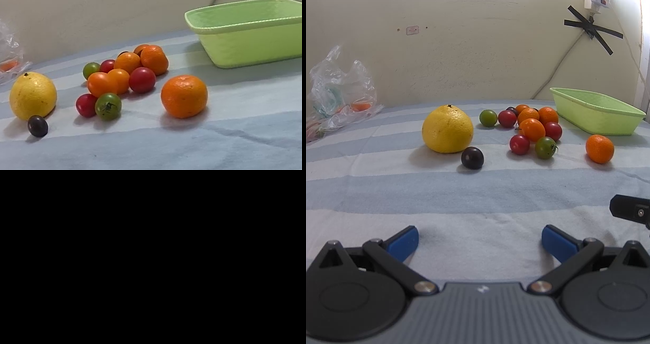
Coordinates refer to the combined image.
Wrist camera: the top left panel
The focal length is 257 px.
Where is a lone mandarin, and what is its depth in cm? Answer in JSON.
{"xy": [184, 96], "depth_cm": 21.1}
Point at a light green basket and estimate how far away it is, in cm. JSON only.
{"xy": [259, 35], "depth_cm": 24.9}
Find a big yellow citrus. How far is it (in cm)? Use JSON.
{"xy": [32, 95], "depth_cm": 27.3}
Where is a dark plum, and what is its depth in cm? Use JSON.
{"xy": [38, 126], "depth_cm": 25.3}
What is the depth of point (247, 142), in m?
0.18
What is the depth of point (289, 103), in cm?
20.5
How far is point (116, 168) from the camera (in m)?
0.19
